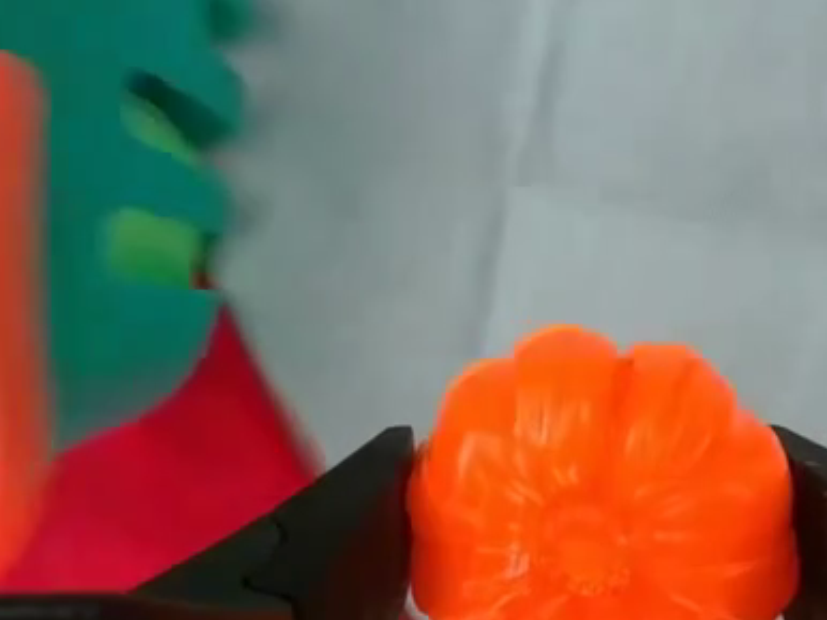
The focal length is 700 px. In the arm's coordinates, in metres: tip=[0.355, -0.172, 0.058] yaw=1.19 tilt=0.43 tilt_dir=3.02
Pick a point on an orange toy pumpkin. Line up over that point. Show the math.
Orange toy pumpkin: pixel (605, 558)
Spot straight below the gripper: (567, 462)
Error right in the image ≈ 0.006 m
Error up in the image ≈ -0.009 m
Image right, in the arm's axes = (cos(yaw), sin(yaw)) = (cos(1.19), sin(1.19)) = (0.372, 0.928)
Image up, in the arm's axes = (-sin(yaw), cos(yaw)) = (-0.928, 0.372)
Move = error right * image right + error up * image up = 0.006 * (0.372, 0.928) + (-0.009) * (-0.928, 0.372) = (0.011, 0.002) m
New position = tip + move = (0.355, -0.172) + (0.011, 0.002) = (0.366, -0.170) m
Length of the move = sqrt(0.011^2 + 0.002^2) = 0.011 m
Lined up to begin with (within 0.02 m)? 0.011 < 0.02, so yes
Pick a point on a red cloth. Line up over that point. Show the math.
Red cloth: pixel (181, 475)
Spot straight below the gripper: (567, 462)
Error right in the image ≈ -0.104 m
Error up in the image ≈ -0.010 m
Image right, in the arm's axes = (cos(yaw), sin(yaw)) = (cos(1.19), sin(1.19)) = (0.372, 0.928)
Image up, in the arm's axes = (-sin(yaw), cos(yaw)) = (-0.928, 0.372)
Move = error right * image right + error up * image up = -0.104 * (0.372, 0.928) + (-0.010) * (-0.928, 0.372) = (-0.029, -0.100) m
New position = tip + move = (0.355, -0.172) + (-0.029, -0.100) = (0.326, -0.272) m
Length of the move = sqrt((-0.029)^2 + (-0.100)^2) = 0.104 m
Lined up to begin with (within 0.02 m)? 0.104 >= 0.02, so no
